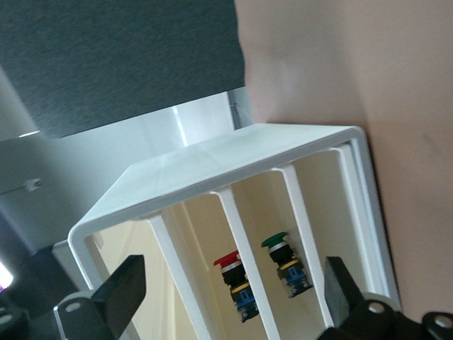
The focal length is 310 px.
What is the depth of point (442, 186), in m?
0.241
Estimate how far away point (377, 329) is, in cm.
9.4
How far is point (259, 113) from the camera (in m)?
0.679
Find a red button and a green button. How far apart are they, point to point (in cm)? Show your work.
Red button: at (234, 275), depth ≈ 37.1 cm
Green button: at (283, 263), depth ≈ 39.0 cm
Difference in the image plane ≈ 6.2 cm
Depth difference = 39.0 - 37.1 = 1.9 cm
Straight-line distance = √(difference in the image plane² + depth difference²) = √(6.2² + 1.9²) = 6.5 cm
